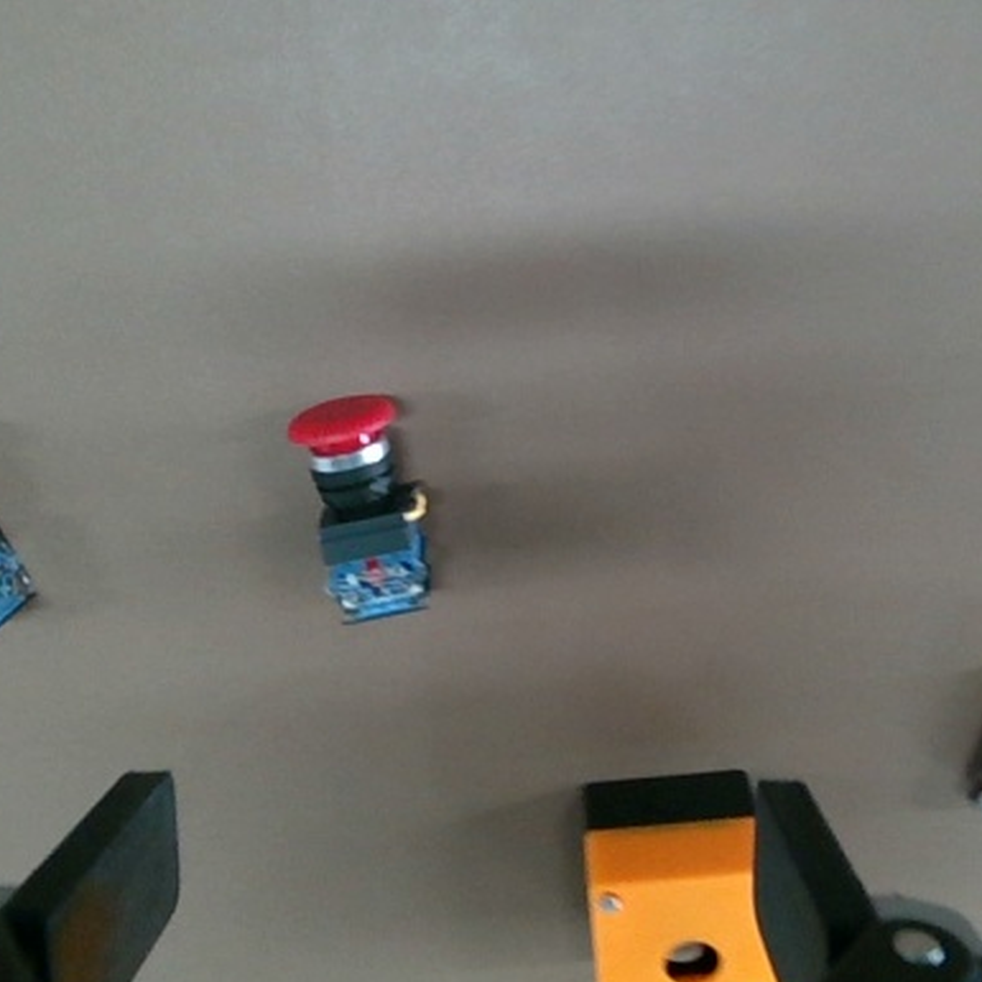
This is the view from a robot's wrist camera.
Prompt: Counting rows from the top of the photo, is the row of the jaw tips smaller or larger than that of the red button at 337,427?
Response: larger

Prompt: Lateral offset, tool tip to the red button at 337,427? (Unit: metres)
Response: 0.058 left

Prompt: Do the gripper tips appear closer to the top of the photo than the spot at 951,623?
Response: no

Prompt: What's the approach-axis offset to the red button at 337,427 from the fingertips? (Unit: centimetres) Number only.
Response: 18.9

